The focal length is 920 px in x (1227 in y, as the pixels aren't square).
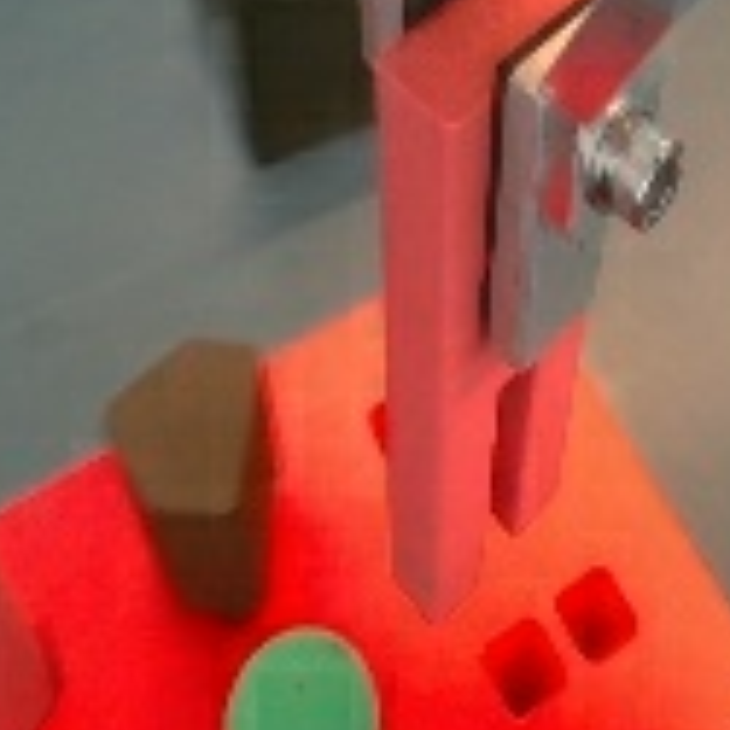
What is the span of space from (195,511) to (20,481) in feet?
0.513

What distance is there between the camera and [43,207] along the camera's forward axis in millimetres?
419

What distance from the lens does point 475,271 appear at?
0.131 metres

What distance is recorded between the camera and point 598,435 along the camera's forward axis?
286mm

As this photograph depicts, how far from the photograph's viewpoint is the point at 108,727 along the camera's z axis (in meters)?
0.249

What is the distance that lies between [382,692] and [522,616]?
1.71 inches

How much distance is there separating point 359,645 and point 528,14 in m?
0.164

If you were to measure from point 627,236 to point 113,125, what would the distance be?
0.788 ft

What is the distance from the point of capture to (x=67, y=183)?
42.5 cm

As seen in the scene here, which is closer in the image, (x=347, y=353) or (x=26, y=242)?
(x=347, y=353)

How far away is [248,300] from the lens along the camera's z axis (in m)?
0.388

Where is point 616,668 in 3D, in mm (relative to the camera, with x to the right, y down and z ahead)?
(70, 64, 248)

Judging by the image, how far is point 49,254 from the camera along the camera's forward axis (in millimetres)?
405

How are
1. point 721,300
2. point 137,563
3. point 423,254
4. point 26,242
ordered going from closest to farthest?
1. point 423,254
2. point 137,563
3. point 721,300
4. point 26,242

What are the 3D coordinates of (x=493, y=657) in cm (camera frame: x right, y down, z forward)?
(3.7, 6.3, 25.9)

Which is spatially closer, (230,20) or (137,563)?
(137,563)

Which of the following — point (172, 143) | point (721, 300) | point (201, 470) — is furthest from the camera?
point (172, 143)

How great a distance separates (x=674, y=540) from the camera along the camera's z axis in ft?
0.874

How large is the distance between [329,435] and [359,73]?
16.9 centimetres

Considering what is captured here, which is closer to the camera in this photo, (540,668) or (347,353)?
(540,668)

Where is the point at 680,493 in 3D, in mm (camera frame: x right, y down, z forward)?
(118, 36, 333)

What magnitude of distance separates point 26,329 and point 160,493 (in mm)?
188

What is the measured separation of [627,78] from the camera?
0.361ft
